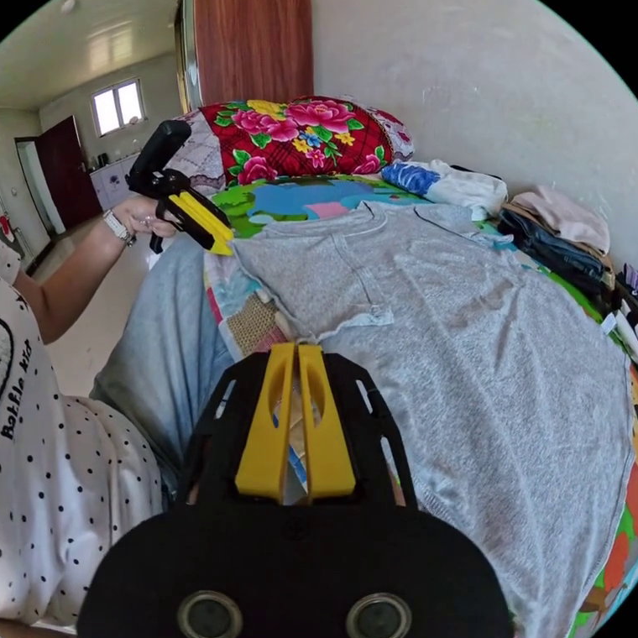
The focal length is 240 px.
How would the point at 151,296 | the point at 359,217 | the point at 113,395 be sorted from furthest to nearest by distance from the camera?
the point at 359,217
the point at 151,296
the point at 113,395

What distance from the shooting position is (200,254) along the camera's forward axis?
40.8cm

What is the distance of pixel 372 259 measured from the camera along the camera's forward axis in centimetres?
33.3

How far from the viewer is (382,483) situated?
0.182 feet

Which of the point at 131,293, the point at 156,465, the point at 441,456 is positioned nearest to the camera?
the point at 441,456

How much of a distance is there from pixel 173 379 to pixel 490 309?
1.610 feet

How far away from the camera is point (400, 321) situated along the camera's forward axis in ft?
0.778

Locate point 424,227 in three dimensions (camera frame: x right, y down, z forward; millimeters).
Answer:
(222, -194, 462)

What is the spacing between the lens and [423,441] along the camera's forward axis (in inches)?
5.89

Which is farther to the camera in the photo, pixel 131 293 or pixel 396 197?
pixel 131 293

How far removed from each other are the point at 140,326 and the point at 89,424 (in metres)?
0.204

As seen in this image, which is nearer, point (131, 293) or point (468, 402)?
point (468, 402)

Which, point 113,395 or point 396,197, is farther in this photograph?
point 396,197

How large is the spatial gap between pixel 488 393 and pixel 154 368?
455 mm

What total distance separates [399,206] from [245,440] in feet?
1.997

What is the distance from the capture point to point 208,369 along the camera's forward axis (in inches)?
17.12

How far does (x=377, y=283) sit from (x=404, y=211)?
13.86 inches

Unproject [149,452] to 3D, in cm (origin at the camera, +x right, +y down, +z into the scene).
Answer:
(-23.0, 17.7, 23.4)

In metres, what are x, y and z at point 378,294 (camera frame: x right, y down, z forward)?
(0.068, -0.029, 0.269)

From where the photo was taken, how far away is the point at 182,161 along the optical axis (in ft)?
1.818

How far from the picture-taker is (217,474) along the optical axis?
0.053 m

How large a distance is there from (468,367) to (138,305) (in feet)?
1.654

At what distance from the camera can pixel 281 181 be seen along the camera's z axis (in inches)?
26.78
